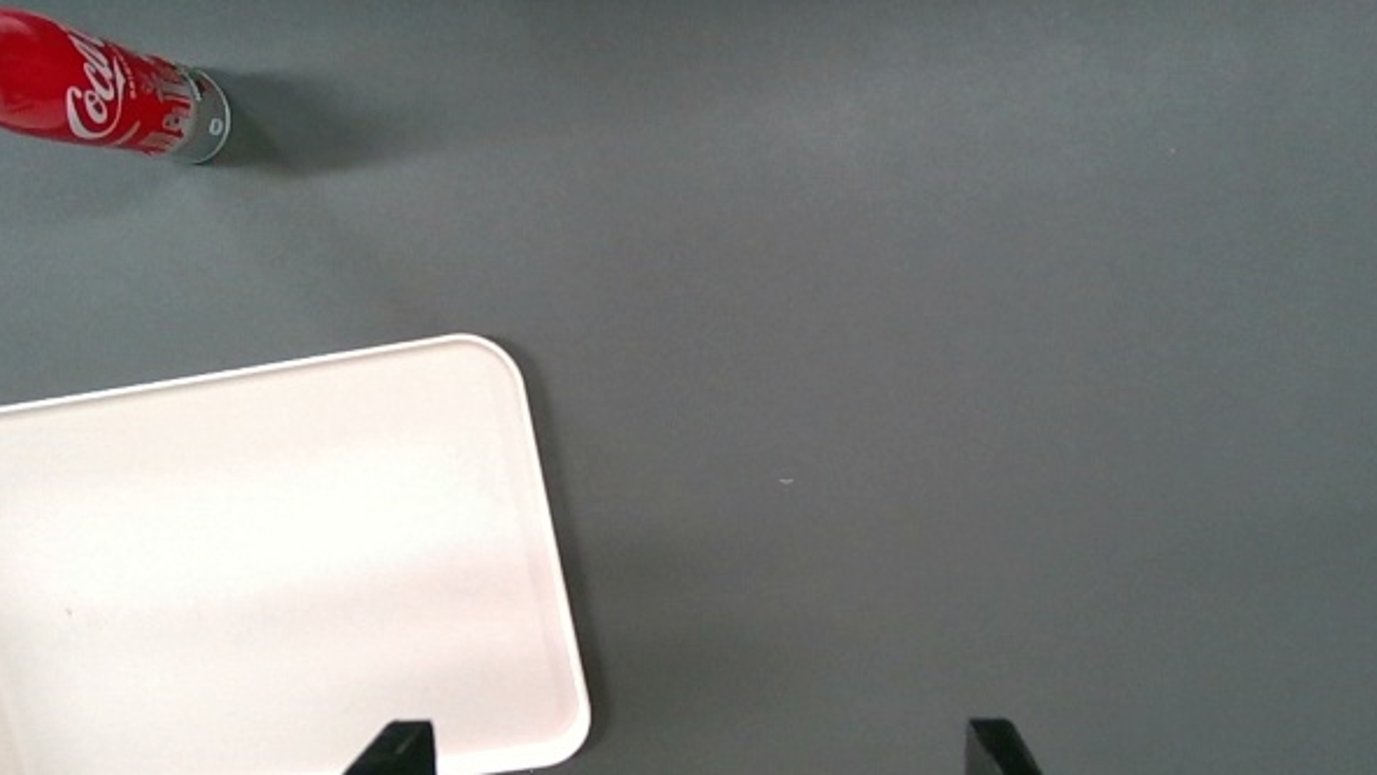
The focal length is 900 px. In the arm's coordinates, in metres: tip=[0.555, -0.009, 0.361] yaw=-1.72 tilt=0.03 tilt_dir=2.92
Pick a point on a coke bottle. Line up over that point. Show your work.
Coke bottle: at (98, 112)
Where the gripper would land: (735, 419)
Error right in the image ~ -0.286 m
Error up in the image ~ 0.162 m
Image right, in the arm's axes = (cos(yaw), sin(yaw)) = (cos(-1.72), sin(-1.72)) = (-0.149, -0.989)
Image up, in the arm's axes = (-sin(yaw), cos(yaw)) = (0.989, -0.149)
Move = error right * image right + error up * image up = -0.286 * (-0.149, -0.989) + 0.162 * (0.989, -0.149) = (0.203, 0.259) m
Goal = tip + move = (0.555, -0.009) + (0.203, 0.259) = (0.758, 0.250) m
Length of the move = sqrt(0.203**2 + 0.259**2) = 0.329 m
Lined up before moving (within 0.02 m)? 0.329 >= 0.02, so no
